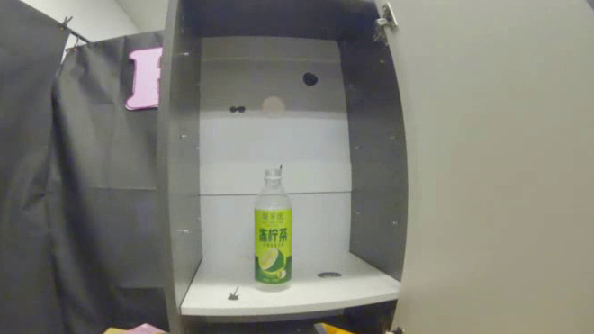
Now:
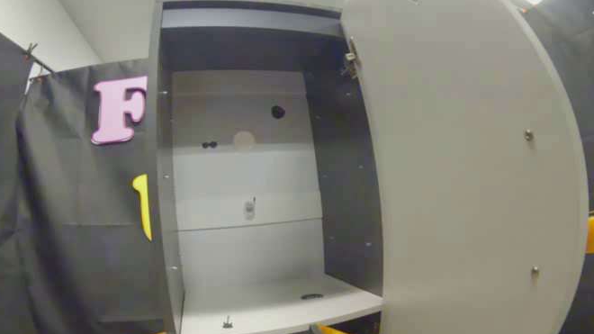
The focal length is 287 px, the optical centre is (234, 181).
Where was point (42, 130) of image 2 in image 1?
[77, 98]
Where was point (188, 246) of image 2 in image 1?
[209, 212]
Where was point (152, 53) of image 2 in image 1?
[170, 17]
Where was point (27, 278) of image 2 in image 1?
[53, 241]
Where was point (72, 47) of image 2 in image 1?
[110, 18]
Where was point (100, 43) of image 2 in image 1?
[138, 14]
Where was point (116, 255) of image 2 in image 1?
[142, 220]
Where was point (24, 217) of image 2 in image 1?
[55, 180]
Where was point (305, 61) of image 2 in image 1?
[341, 30]
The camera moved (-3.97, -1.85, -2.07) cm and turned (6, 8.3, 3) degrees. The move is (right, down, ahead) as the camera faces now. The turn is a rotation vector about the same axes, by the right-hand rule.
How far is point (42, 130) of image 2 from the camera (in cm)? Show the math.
In image 1: (77, 98)
Lens distortion: too large to triangulate
Depth by eye: about 101.7 cm
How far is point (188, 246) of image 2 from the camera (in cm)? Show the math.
In image 1: (209, 212)
Lens distortion: too large to triangulate
Depth by eye: about 69.3 cm
